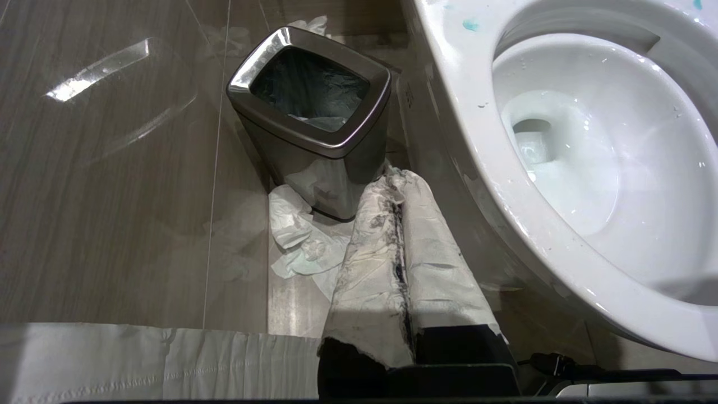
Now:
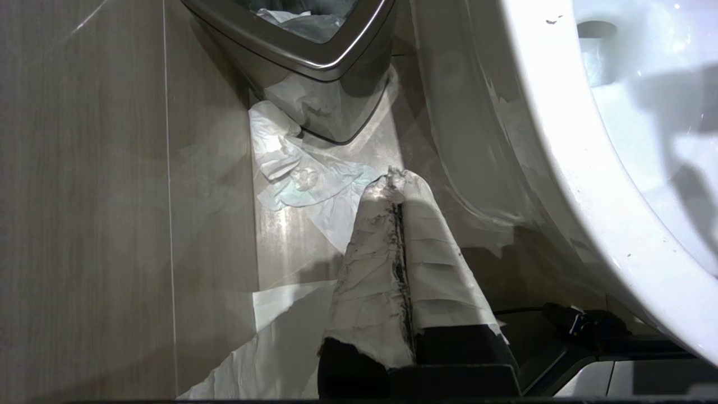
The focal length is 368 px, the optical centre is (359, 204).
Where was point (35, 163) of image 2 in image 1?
[140, 192]
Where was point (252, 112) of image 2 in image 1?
[272, 195]
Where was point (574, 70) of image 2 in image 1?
[500, 135]
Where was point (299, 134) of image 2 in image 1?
[310, 212]
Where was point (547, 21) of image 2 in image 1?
[478, 106]
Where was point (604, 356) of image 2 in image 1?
[579, 380]
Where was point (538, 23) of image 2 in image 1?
[474, 108]
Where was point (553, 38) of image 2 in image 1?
[484, 117]
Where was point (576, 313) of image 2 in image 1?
[557, 355]
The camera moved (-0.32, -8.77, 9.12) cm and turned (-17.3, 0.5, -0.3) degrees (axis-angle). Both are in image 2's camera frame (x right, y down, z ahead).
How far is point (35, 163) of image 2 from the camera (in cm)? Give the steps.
In image 1: (140, 192)
Lens distortion: small
Corrected for the turn = (140, 192) rotated by (17.3, -0.5, 0.3) degrees = (123, 74)
Shift in y = 74 − 163 = -89 px
Pixels from centre = 74 − 204 = -130 px
Depth = (focal length × move down − pixels from centre × move ahead) ÷ shift = (368 × (-8.77) − (-130) × 9.12) ÷ (-89) = (-3227.36 − (-1185.6)) ÷ (-89) = -2041.76 ÷ (-89) = 22.9 cm
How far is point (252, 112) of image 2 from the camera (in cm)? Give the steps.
In image 1: (272, 195)
Lens distortion: small
Corrected for the turn = (272, 195) rotated by (17.3, -0.5, 0.3) degrees = (264, 79)
Shift in y = 79 − 112 = -33 px
Pixels from centre = 79 − 204 = -125 px
Depth = (focal length × move down − pixels from centre × move ahead) ÷ shift = (368 × (-8.77) − (-125) × 9.12) ÷ (-33) = (-3227.36 − (-1140)) ÷ (-33) = -2087.36 ÷ (-33) = 63.3 cm
